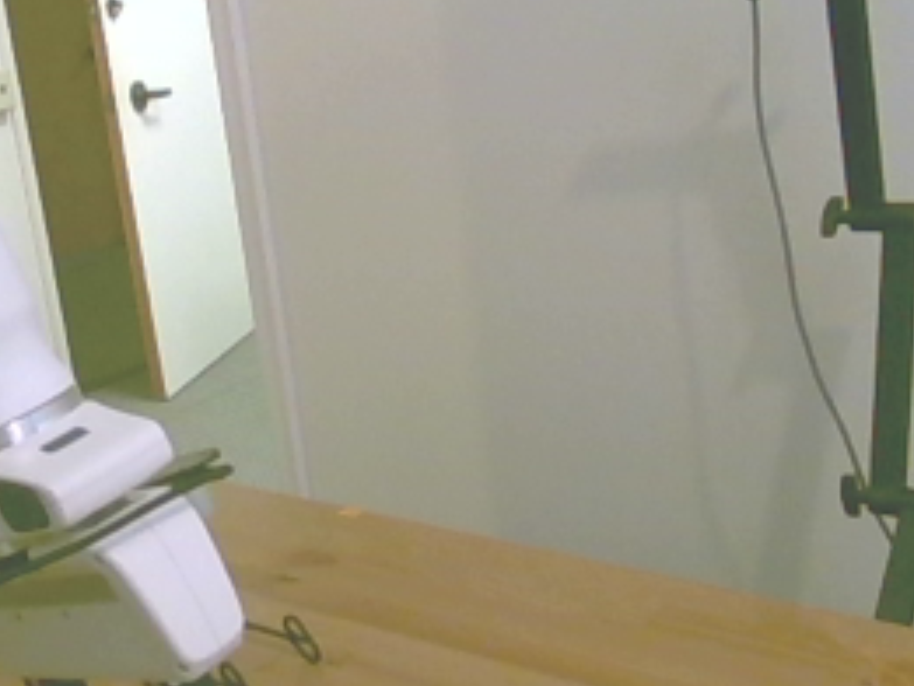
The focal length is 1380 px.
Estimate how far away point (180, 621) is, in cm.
56.3
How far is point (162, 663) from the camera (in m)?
0.577
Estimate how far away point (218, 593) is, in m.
0.577
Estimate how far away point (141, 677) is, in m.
0.608
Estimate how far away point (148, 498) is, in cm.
58.0
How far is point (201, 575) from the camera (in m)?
0.574
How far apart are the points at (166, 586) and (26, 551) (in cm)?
8.2
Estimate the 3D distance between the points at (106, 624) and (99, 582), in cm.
2.0
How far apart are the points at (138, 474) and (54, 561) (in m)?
0.065
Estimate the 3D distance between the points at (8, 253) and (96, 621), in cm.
16.7
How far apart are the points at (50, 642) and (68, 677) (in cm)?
4.8
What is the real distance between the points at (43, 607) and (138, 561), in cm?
9.5
